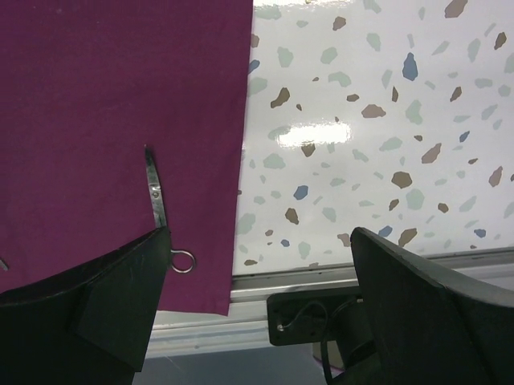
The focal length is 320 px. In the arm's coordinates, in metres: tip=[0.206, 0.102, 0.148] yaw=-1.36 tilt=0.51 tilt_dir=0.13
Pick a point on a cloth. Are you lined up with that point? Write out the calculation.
Cloth: pixel (109, 78)
Where the gripper would land: (254, 159)
Error right in the image ≈ -0.113 m
Error up in the image ≈ 0.068 m
Image right, in the arm's axes = (cos(yaw), sin(yaw)) = (cos(-1.36), sin(-1.36)) = (0.209, -0.978)
Image up, in the arm's axes = (-sin(yaw), cos(yaw)) = (0.978, 0.209)
Move = error right × image right + error up × image up = -0.113 × (0.209, -0.978) + 0.068 × (0.978, 0.209) = (0.043, 0.125) m
Target = tip + move = (0.206, 0.102) + (0.043, 0.125) = (0.249, 0.227) m
Length of the move = √(0.043² + 0.125²) = 0.132 m
Lined up (within 0.02 m)? 0.132 ≥ 0.02, so no
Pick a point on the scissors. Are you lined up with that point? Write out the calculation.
Scissors: pixel (154, 184)
Where the gripper would land: (254, 159)
Error right in the image ≈ -0.089 m
Error up in the image ≈ -0.021 m
Image right, in the arm's axes = (cos(yaw), sin(yaw)) = (cos(-1.36), sin(-1.36)) = (0.209, -0.978)
Image up, in the arm's axes = (-sin(yaw), cos(yaw)) = (0.978, 0.209)
Move = error right × image right + error up × image up = -0.089 × (0.209, -0.978) + (-0.021) × (0.978, 0.209) = (-0.039, 0.083) m
Target = tip + move = (0.206, 0.102) + (-0.039, 0.083) = (0.167, 0.185) m
Length of the move = √((-0.039)² + 0.083²) = 0.092 m
Lined up (within 0.02 m)? 0.092 ≥ 0.02, so no
